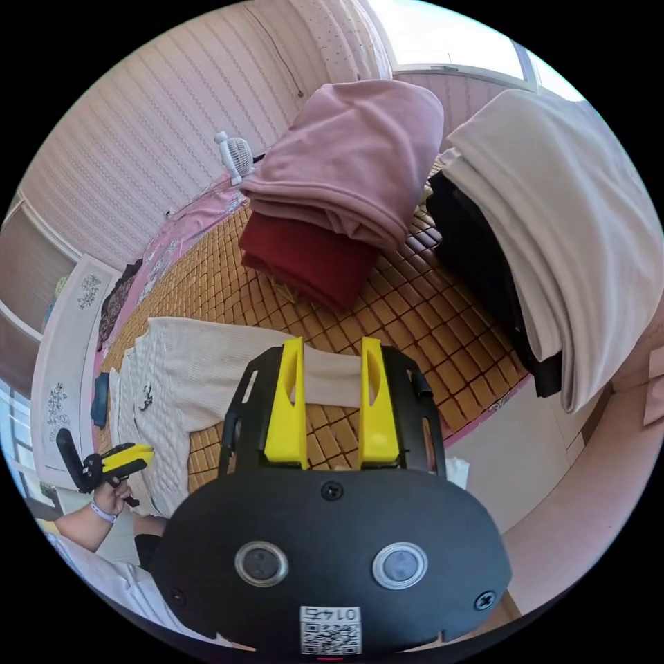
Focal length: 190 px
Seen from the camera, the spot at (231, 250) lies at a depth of 43.9 cm.
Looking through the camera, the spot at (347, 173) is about 15.7 cm away.
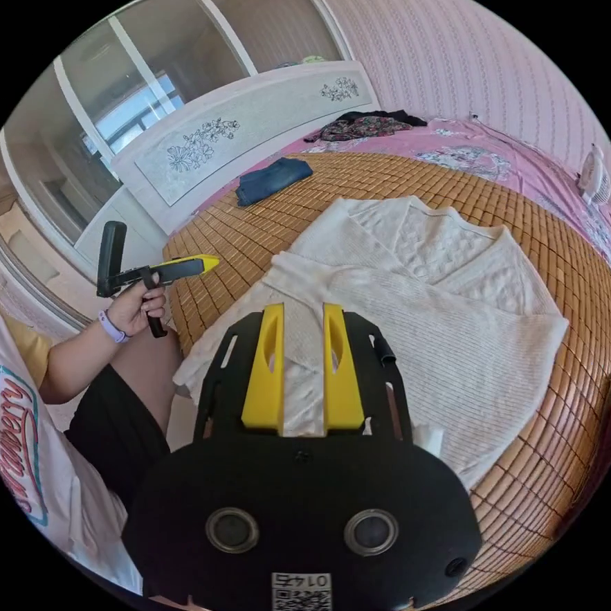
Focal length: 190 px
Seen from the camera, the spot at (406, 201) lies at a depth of 32.1 cm.
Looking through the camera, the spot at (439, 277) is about 23.7 cm away.
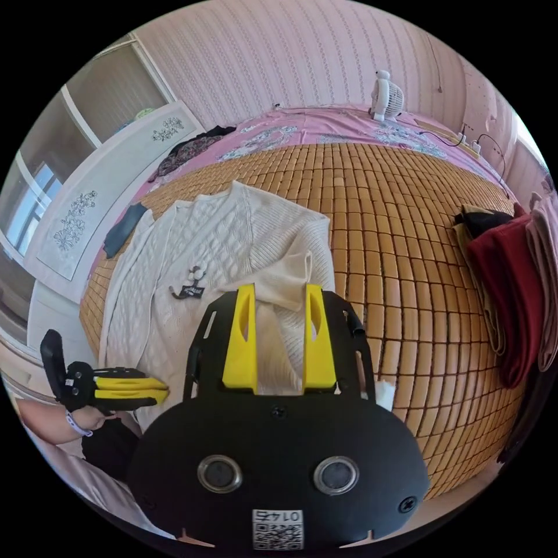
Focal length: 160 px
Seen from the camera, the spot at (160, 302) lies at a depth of 24.6 cm.
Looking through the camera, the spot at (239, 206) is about 31.2 cm away.
